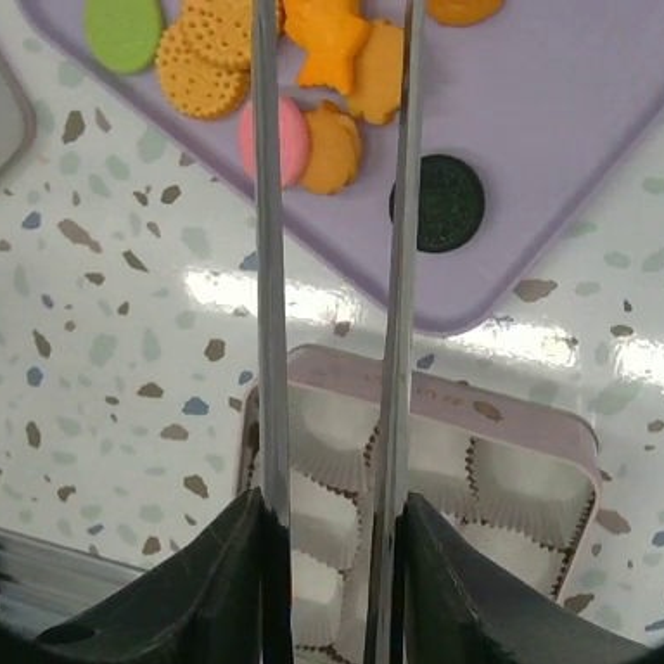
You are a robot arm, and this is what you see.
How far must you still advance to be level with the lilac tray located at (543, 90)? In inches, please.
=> 8.9 in
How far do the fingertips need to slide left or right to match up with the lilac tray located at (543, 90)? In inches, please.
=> 3.6 in to the right
